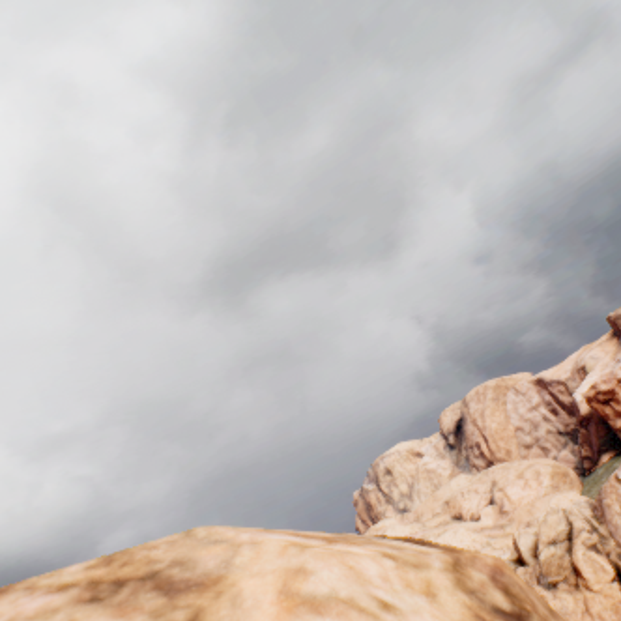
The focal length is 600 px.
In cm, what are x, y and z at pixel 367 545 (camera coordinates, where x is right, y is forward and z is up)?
(33, 318, -128)

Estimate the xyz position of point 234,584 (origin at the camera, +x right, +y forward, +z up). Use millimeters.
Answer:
(-295, 2542, -1158)

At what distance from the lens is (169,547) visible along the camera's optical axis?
2.98 meters

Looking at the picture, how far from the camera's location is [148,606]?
248 cm

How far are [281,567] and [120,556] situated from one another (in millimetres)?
838

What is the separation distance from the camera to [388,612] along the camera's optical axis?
7.90 feet

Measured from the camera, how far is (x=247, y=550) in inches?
111

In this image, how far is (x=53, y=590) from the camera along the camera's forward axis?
274 centimetres

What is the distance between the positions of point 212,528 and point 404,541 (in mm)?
1306

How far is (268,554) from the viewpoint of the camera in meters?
2.75

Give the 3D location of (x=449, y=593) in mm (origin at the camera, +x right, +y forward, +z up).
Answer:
(680, 2746, -1361)

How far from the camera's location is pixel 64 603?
8.58 feet

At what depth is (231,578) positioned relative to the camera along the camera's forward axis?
259cm

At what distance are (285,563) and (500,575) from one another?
4.32 ft

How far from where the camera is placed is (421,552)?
316cm
